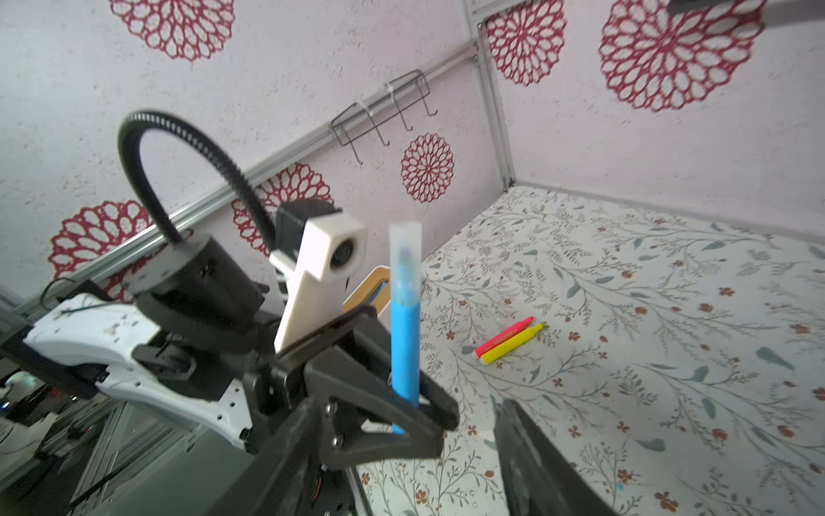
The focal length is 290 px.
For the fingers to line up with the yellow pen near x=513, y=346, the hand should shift 6.9 inches to the right.
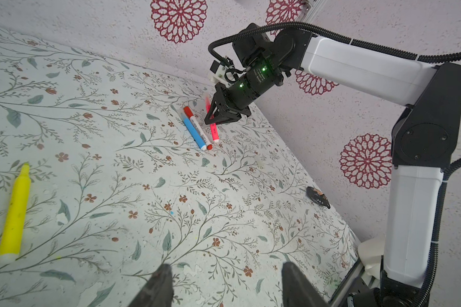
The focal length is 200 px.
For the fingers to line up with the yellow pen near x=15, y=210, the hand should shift 9.5 inches to the left.
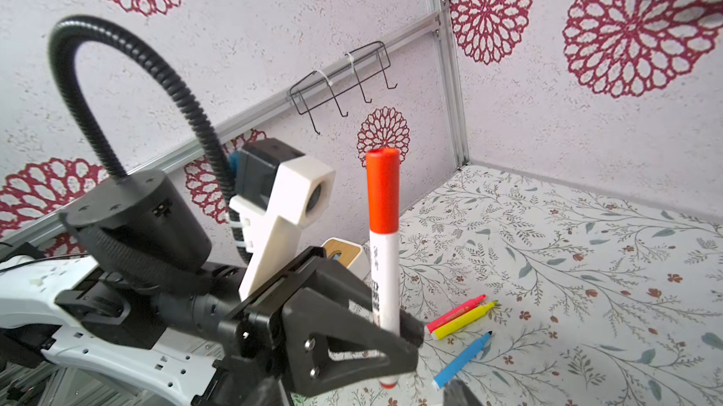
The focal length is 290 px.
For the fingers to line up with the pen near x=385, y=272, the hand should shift 0.5 inches to the right.
